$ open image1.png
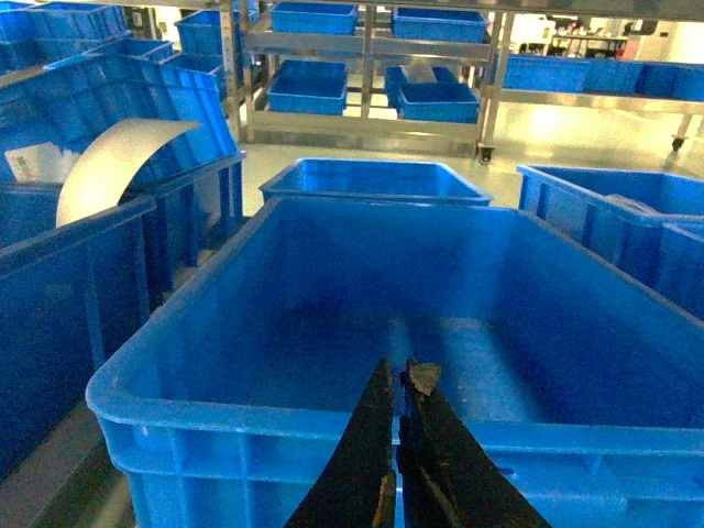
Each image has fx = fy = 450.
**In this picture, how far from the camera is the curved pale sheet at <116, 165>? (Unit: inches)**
19.2

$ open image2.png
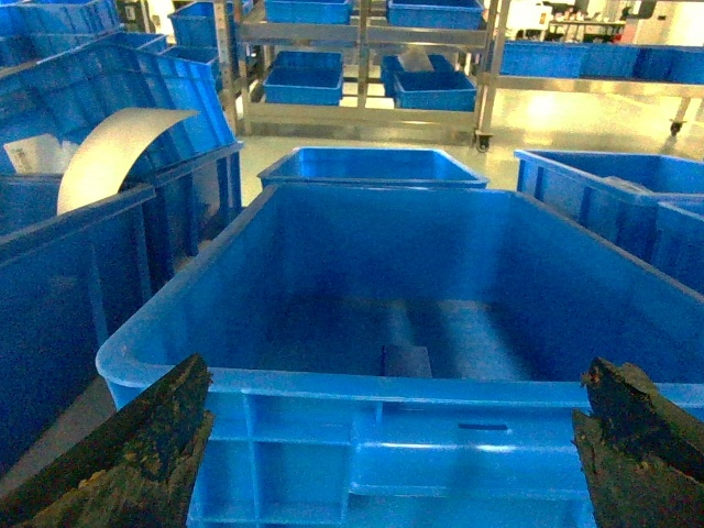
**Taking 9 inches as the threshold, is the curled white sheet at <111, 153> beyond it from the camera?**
Yes

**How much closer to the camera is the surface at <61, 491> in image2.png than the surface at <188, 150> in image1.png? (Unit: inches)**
24.5

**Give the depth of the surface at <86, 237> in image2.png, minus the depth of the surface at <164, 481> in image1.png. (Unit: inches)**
8.8

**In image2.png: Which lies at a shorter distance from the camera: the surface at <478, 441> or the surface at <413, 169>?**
surface at <478, 441>

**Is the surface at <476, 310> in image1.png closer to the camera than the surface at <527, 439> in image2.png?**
No

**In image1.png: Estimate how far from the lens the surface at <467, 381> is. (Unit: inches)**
18.9

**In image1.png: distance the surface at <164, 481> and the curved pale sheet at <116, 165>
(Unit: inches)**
16.3

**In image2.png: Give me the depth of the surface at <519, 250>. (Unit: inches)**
20.7

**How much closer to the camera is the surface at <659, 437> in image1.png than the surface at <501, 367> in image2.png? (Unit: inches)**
12.2

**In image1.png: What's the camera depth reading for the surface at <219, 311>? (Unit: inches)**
12.2

